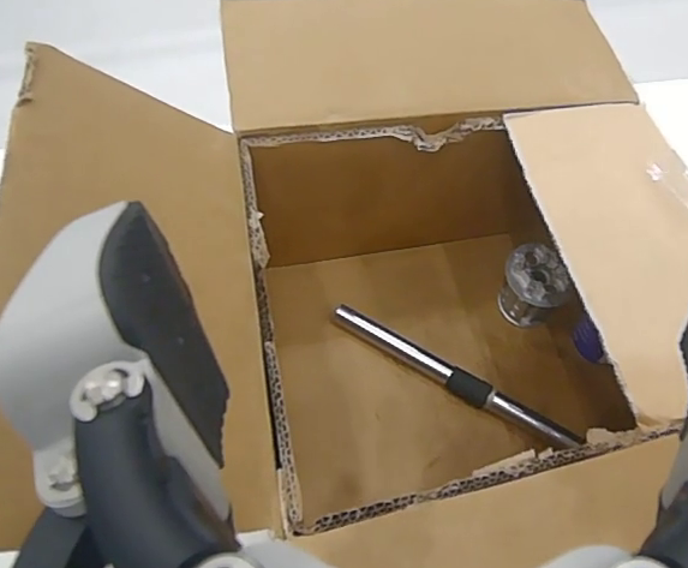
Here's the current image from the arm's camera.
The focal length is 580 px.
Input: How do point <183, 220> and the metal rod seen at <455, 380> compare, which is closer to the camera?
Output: point <183, 220>
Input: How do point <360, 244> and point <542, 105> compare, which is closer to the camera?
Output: point <542, 105>
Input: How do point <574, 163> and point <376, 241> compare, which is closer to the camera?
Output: point <574, 163>
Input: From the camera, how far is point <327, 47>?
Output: approximately 15.6 inches
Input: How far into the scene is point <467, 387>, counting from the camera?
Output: approximately 17.1 inches
